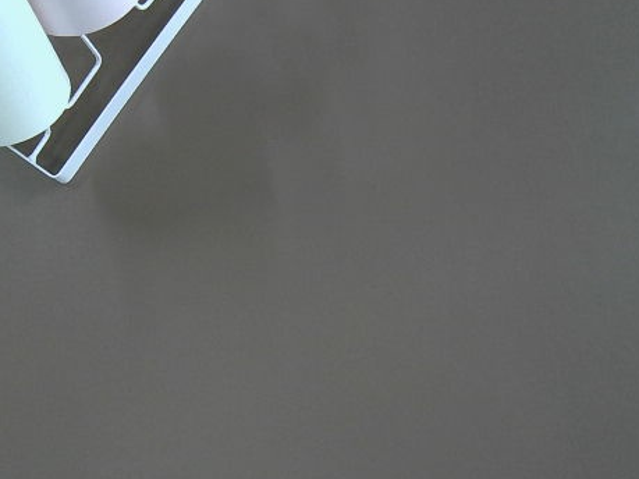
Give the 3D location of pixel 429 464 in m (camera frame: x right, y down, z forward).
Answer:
(0.063, 0.129, 0.370)

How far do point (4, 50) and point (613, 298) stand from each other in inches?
13.90

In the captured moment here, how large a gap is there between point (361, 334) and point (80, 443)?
0.620ft

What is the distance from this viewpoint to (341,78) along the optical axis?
0.425 meters

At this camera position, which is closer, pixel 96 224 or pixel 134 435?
pixel 134 435

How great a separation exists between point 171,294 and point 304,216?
98mm

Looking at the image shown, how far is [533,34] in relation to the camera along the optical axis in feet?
1.358

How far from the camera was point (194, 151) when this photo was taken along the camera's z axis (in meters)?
0.429

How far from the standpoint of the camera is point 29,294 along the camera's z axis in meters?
0.424

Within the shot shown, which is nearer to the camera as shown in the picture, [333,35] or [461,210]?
[461,210]

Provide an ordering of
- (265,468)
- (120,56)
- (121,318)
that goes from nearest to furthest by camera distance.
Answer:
(265,468) → (121,318) → (120,56)

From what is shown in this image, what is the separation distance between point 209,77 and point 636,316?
1.000 feet

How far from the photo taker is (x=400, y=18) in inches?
16.86

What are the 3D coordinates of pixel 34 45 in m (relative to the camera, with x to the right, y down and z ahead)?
(-0.147, -0.100, 0.331)

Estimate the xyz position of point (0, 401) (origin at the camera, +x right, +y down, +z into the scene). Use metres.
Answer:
(-0.207, 0.105, 0.412)

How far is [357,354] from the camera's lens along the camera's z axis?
38.8 cm

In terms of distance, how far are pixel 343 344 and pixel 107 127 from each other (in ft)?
0.714

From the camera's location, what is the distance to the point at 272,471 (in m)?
0.381

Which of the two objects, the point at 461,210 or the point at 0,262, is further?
the point at 0,262

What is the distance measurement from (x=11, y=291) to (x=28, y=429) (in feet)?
0.299

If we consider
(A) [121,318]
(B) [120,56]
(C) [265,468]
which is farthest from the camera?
(B) [120,56]

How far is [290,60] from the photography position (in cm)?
43.3

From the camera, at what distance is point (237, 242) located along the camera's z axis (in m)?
0.412
